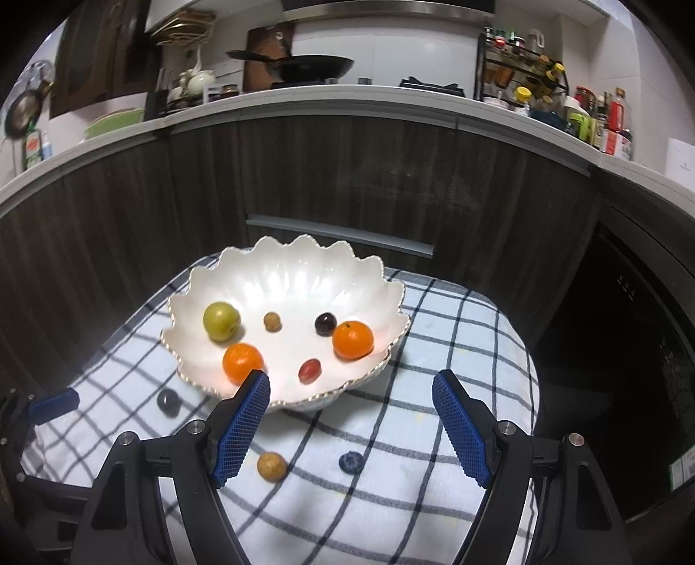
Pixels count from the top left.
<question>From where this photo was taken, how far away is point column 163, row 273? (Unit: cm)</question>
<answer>90 centimeters</answer>
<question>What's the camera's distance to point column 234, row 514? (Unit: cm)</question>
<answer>16 centimeters</answer>
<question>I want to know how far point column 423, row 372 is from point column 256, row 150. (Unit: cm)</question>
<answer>71 centimeters</answer>
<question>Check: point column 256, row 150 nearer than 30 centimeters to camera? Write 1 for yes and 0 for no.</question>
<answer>0</answer>
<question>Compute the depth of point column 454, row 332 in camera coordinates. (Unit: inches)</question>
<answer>14 inches</answer>
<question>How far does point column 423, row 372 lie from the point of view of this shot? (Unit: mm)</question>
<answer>299 millimeters</answer>
